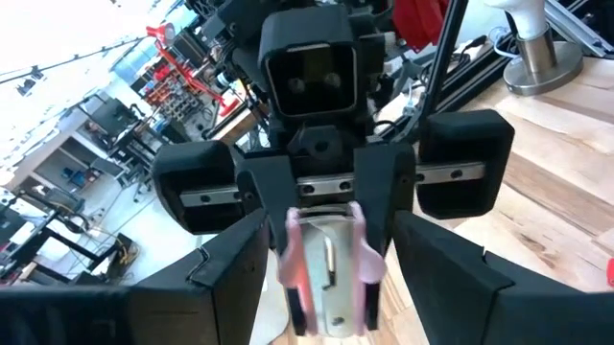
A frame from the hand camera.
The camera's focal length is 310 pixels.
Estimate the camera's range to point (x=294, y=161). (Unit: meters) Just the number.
0.171
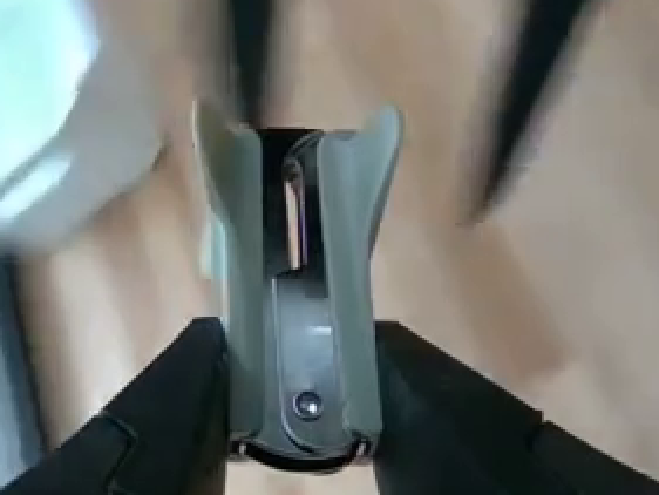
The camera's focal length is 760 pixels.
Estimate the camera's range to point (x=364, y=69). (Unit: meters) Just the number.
0.380
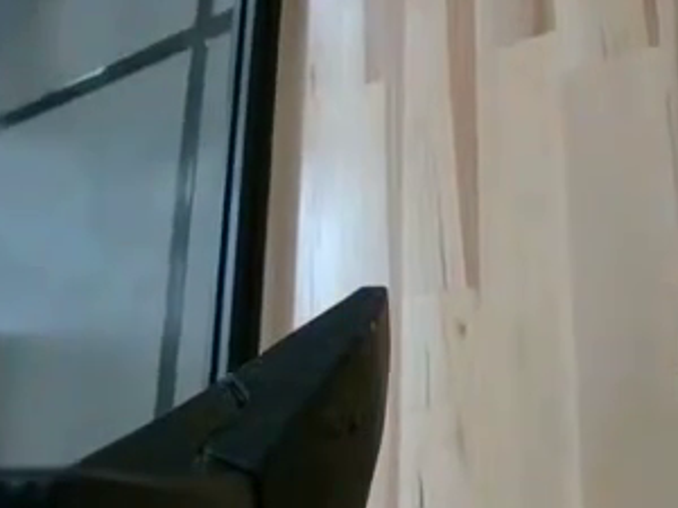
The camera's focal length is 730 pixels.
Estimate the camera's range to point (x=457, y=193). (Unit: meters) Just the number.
0.333
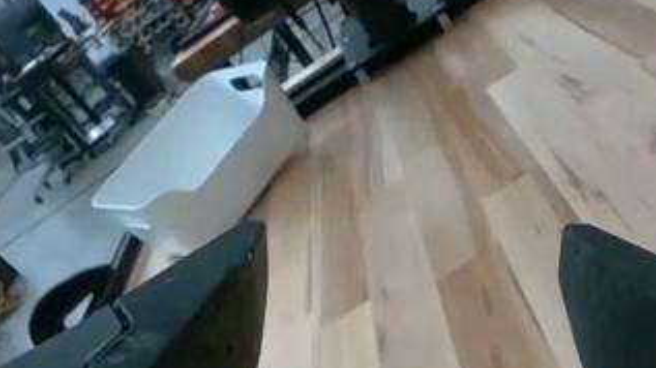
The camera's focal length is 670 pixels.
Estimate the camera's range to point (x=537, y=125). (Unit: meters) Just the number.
0.450
